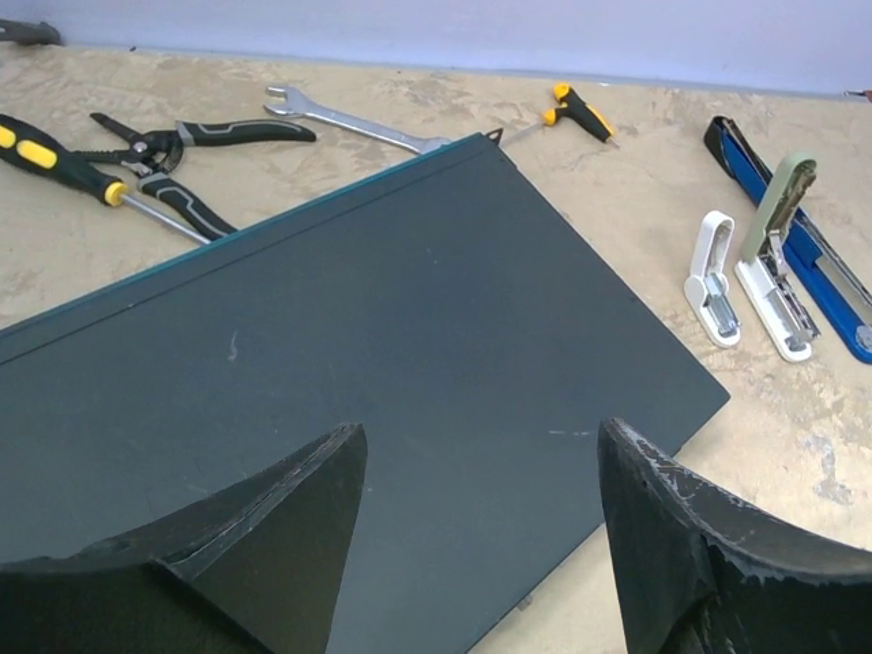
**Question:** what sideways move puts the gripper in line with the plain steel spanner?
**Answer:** 0.176m to the left

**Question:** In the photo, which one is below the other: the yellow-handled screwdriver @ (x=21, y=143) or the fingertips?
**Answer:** the fingertips

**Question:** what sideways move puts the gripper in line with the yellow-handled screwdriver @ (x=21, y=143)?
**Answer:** 0.324m to the left

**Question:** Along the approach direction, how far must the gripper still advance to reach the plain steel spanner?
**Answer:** 0.398m

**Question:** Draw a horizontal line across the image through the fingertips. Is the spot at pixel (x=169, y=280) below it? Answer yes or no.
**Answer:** no

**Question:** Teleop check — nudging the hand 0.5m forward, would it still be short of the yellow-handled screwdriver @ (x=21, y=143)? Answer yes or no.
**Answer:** no

